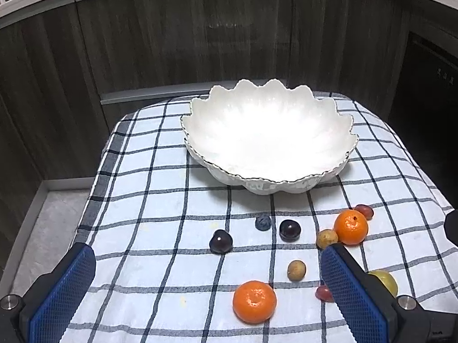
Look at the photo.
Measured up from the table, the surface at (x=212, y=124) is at two centimetres.
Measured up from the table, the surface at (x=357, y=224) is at three centimetres.
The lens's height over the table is twenty-nine centimetres.
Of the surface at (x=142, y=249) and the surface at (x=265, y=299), the surface at (x=265, y=299) is higher.
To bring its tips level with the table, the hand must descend eighteen centimetres.
